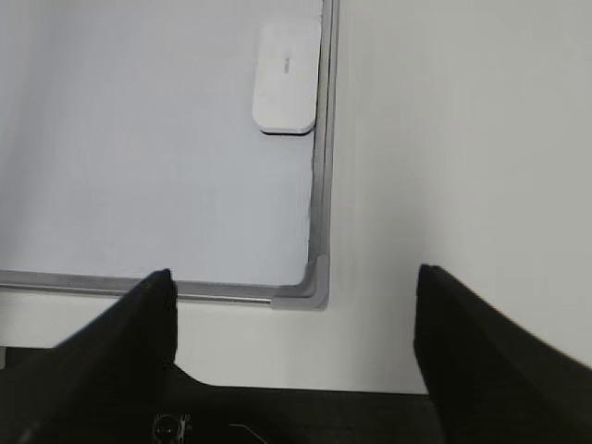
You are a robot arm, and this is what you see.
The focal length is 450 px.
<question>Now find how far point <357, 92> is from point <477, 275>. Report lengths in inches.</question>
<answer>The Euclidean distance from point <477, 275> to point <357, 92> measures 8.3 inches.</answer>
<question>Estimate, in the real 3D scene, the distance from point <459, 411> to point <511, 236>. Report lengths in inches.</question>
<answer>Measured in 3D, the distance from point <459, 411> to point <511, 236> is 13.5 inches.</answer>
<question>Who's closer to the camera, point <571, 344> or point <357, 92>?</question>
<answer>In this photo, of point <571, 344> and point <357, 92>, the one closer to the camera is point <571, 344>.</answer>
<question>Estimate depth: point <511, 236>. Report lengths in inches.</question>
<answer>By my estimate, point <511, 236> is 15.8 inches from the camera.</answer>
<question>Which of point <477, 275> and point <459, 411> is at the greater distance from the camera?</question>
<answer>Of point <477, 275> and point <459, 411>, the camera is farther from point <477, 275>.</answer>
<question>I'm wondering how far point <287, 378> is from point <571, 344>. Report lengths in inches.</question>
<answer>Measured in 3D, the distance from point <571, 344> to point <287, 378> is 9.1 inches.</answer>
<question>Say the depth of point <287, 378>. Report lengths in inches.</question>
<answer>The distance from the camera to point <287, 378> is 14.7 inches.</answer>
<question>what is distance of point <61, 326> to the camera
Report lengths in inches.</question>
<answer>Relative to the camera, point <61, 326> sits at a depth of 15.8 inches.</answer>
